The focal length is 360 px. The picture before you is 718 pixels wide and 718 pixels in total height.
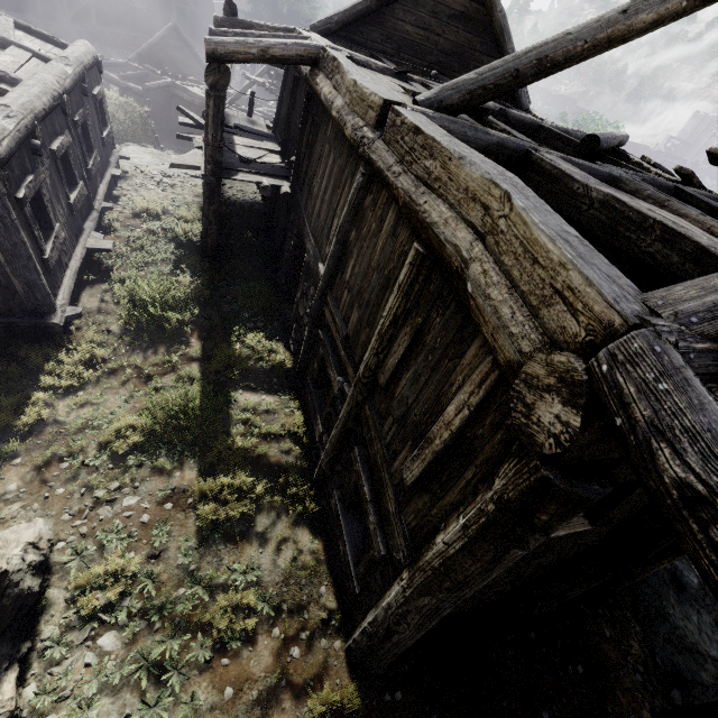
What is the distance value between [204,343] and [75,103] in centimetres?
713

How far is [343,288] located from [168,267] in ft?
21.4

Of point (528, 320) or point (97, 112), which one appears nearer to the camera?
point (528, 320)

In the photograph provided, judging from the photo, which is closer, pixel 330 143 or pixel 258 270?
pixel 330 143

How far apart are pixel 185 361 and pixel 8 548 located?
4.19 meters

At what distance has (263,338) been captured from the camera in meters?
8.85

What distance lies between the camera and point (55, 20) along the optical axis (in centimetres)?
3125

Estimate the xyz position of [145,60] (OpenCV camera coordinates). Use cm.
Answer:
(-1643, -2298, 2759)

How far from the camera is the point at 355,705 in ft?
15.1

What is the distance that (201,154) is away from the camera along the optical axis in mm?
9914

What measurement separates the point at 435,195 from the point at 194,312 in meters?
6.75

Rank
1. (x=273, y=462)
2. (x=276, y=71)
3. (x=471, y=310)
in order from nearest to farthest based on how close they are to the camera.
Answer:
(x=471, y=310), (x=273, y=462), (x=276, y=71)

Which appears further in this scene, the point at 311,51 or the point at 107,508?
the point at 311,51

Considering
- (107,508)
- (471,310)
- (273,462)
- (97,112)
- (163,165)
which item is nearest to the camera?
(471,310)

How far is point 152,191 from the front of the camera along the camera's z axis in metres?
12.7

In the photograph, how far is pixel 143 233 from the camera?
10.6 m

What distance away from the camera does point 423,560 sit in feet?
10.9

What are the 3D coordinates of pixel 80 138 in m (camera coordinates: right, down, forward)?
(-7.12, -5.63, 9.16)

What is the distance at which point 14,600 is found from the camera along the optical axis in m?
3.93

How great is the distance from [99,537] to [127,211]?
33.5 ft

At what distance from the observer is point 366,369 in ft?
15.4

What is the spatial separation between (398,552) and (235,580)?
9.55 feet

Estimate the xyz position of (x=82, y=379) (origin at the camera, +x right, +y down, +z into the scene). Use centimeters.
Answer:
(-518, 39, 672)
